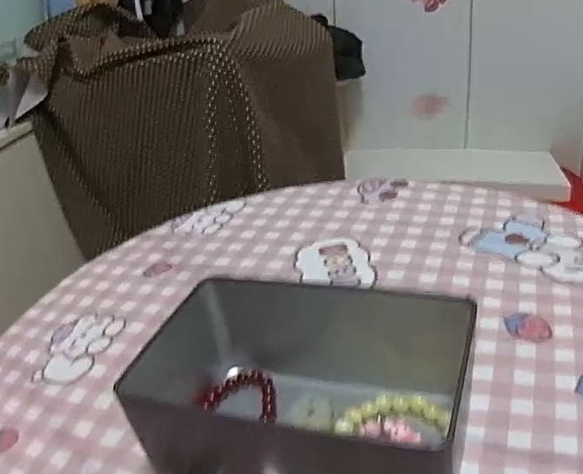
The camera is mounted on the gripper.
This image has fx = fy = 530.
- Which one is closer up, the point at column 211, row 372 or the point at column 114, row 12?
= point at column 211, row 372
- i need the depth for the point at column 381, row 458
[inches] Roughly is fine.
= 7
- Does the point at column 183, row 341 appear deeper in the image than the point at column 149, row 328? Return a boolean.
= False
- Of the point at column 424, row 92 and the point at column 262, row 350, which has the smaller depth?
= point at column 262, row 350
